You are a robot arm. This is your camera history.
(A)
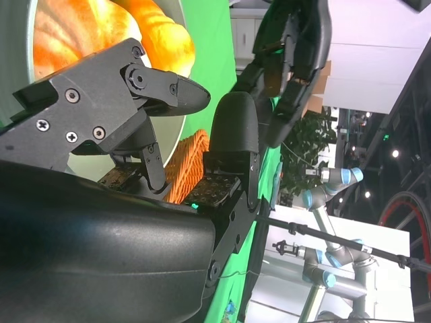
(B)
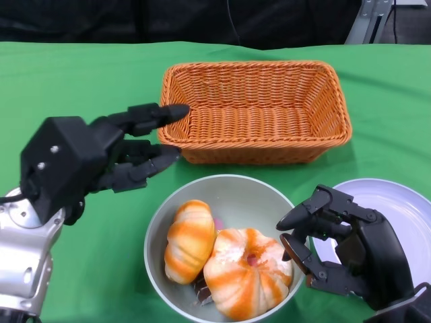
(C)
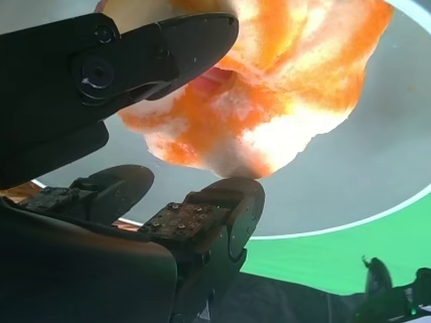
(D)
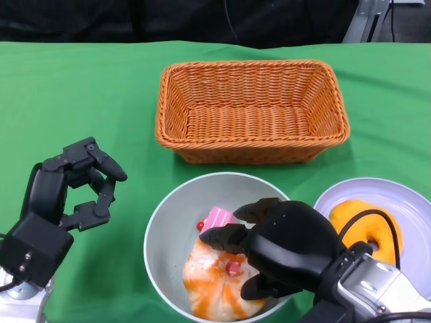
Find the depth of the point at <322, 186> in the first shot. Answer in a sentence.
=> The depth of the point at <322, 186> in the first shot is 1.40 m.
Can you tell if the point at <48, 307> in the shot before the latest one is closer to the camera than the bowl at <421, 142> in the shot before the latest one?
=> Yes
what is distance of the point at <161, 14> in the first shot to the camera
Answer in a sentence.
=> The estimated depth of the point at <161, 14> in the first shot from the camera is 0.22 m.
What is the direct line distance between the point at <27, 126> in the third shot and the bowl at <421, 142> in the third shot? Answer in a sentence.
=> The distance separating the point at <27, 126> in the third shot and the bowl at <421, 142> in the third shot is roughly 0.17 m.
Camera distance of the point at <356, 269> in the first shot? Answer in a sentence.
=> The camera sees the point at <356, 269> in the first shot at a depth of 1.51 m.
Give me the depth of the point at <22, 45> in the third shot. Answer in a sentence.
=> The distance between the lens and the point at <22, 45> in the third shot is 0.07 m.
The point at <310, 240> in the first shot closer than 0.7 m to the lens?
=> No
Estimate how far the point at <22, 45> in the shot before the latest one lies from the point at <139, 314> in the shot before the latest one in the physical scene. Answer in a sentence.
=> In the real scene, the point at <139, 314> in the shot before the latest one and the point at <22, 45> in the shot before the latest one are separated by 0.05 m, point to point.
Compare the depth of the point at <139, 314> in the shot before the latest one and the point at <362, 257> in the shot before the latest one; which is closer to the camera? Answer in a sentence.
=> Comparing the point at <139, 314> in the shot before the latest one with the point at <362, 257> in the shot before the latest one, the nearer to the camera is the point at <139, 314> in the shot before the latest one.
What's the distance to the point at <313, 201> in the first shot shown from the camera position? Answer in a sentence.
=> The point at <313, 201> in the first shot shown has a depth from the camera of 1.55 m.
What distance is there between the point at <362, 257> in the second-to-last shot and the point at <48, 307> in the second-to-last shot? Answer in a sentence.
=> distance from the point at <362, 257> in the second-to-last shot to the point at <48, 307> in the second-to-last shot is roughly 0.59 m
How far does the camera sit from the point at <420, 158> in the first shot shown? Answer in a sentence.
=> The distance from the camera to the point at <420, 158> in the first shot shown is 3.54 m.
